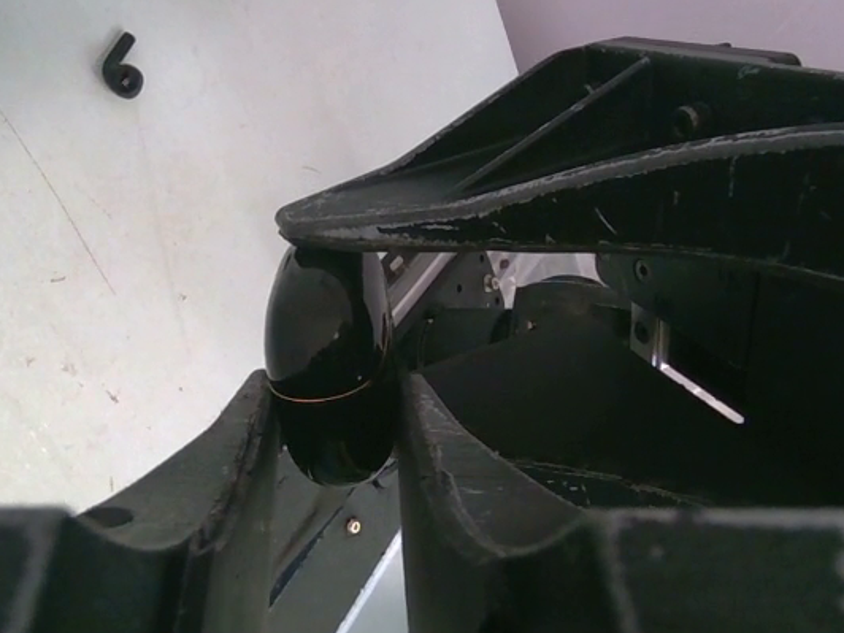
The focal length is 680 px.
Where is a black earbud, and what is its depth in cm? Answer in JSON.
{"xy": [122, 78], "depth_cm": 30.4}
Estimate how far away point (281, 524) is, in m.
0.381
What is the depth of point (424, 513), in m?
0.098
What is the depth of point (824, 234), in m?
0.091
